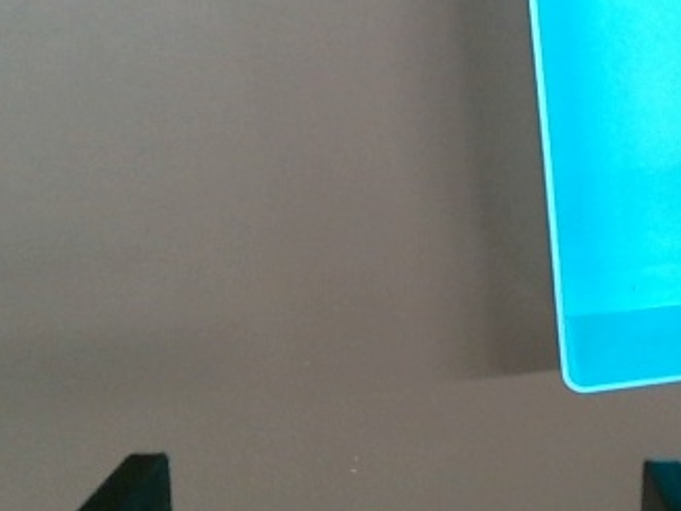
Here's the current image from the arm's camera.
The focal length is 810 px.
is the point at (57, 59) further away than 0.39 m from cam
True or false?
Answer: True
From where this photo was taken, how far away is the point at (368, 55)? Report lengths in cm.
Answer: Roughly 55.9 cm
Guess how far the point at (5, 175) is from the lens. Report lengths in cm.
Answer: Roughly 62.0 cm
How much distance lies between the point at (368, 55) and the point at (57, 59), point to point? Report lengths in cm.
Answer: Roughly 21.9 cm
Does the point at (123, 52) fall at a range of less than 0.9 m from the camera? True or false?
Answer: True
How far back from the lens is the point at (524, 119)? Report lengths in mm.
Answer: Roughly 557 mm
